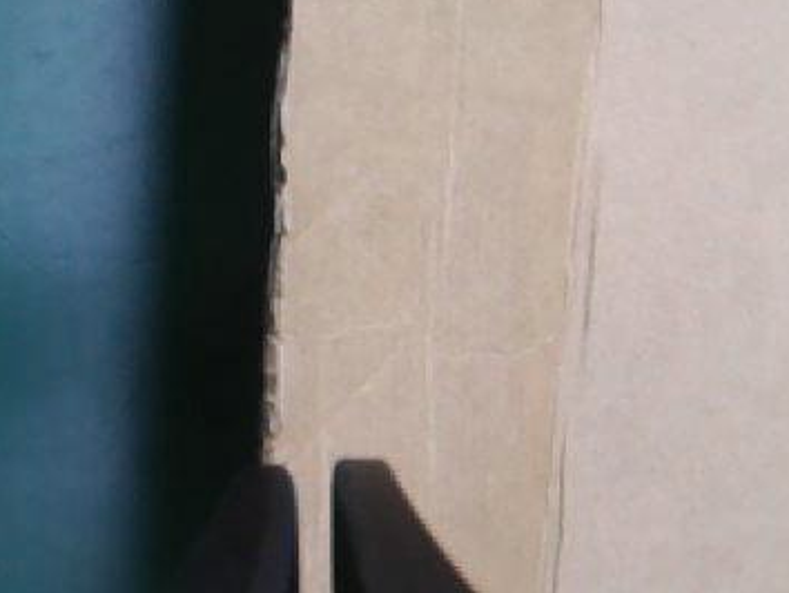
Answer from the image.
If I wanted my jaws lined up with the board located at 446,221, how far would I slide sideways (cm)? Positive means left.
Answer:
-3.0
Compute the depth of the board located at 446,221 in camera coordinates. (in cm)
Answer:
23.1
